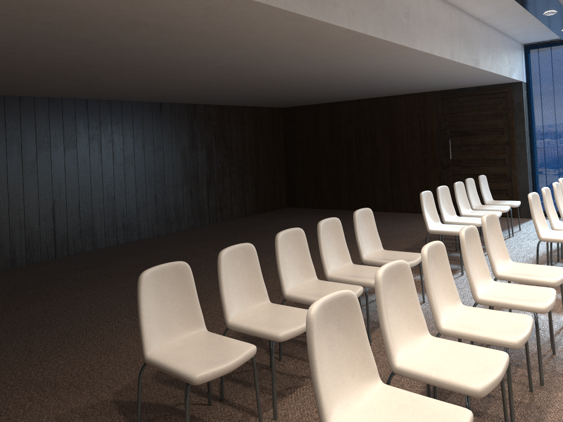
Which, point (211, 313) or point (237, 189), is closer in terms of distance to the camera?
point (211, 313)

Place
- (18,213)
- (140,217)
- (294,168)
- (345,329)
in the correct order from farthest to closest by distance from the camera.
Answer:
(294,168) → (140,217) → (18,213) → (345,329)

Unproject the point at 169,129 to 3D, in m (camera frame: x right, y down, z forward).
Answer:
(-2.13, -1.53, 9.22)

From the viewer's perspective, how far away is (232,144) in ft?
34.7

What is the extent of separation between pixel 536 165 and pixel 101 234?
304 inches

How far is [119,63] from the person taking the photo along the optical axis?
4.82m

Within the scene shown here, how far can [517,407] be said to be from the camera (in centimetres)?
299

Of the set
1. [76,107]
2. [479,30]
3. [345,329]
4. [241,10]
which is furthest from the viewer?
[76,107]

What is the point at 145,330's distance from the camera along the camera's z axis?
2774mm

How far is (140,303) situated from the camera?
2.77 m

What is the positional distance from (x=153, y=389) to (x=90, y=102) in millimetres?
5817

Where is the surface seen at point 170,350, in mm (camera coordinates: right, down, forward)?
(-609, 753, 2846)

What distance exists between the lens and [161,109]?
29.7ft

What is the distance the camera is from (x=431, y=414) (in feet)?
6.83

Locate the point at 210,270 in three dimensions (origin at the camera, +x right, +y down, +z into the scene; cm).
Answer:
(-90, 74, 644)

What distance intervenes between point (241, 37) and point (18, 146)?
187 inches

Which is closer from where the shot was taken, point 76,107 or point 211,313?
point 211,313

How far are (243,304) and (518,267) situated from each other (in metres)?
2.30

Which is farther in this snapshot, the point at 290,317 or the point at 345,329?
the point at 290,317

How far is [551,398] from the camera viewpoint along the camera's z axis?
10.0 ft

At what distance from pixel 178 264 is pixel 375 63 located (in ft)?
12.3

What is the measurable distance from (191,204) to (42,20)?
22.2 feet

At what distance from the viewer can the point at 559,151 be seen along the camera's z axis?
339 inches
